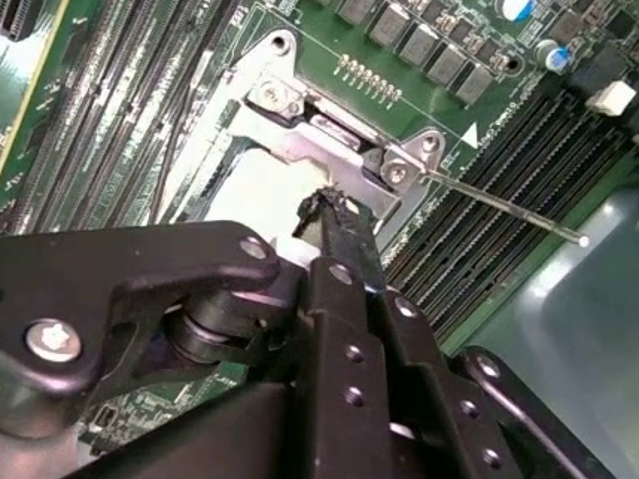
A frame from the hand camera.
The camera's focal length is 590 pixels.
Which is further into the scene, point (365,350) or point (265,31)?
point (265,31)

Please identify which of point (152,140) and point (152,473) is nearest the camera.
point (152,473)

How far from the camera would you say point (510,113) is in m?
0.191 m

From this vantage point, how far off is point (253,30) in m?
0.174 m

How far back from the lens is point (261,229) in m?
0.198 m

